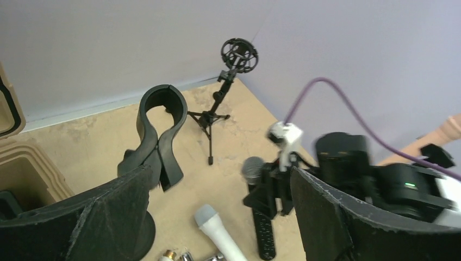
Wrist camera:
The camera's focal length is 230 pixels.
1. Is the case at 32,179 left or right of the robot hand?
left
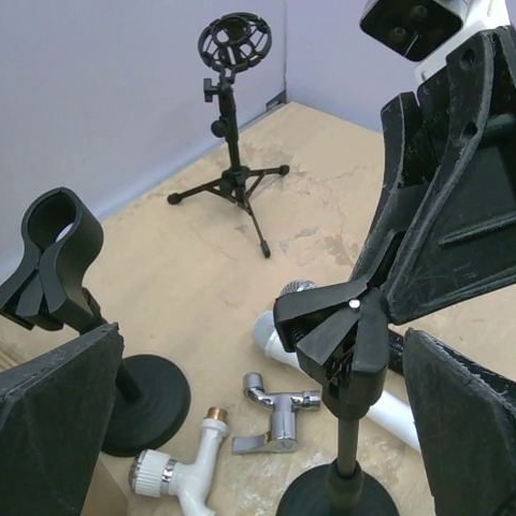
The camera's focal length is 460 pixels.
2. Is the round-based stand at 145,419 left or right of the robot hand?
left
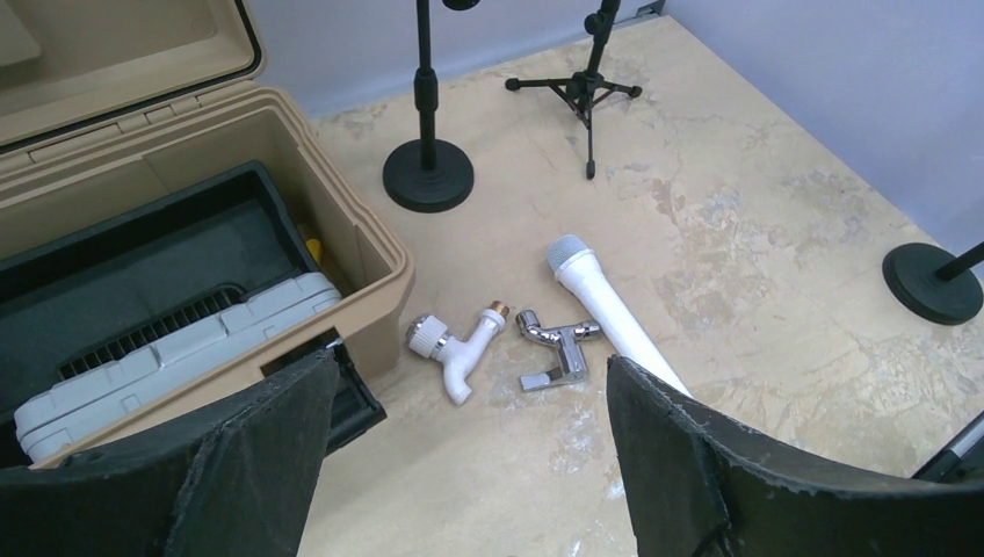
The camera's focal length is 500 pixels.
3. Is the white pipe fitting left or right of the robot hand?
left
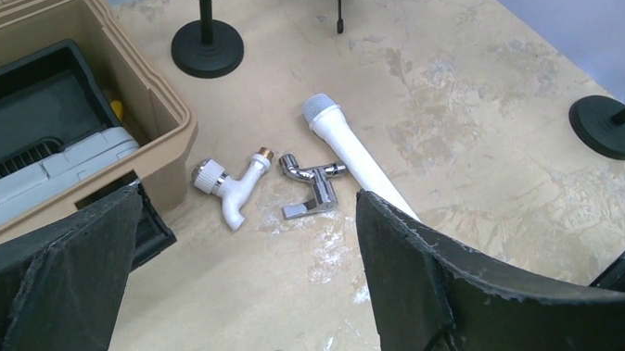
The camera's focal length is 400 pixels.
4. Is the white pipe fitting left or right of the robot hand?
left
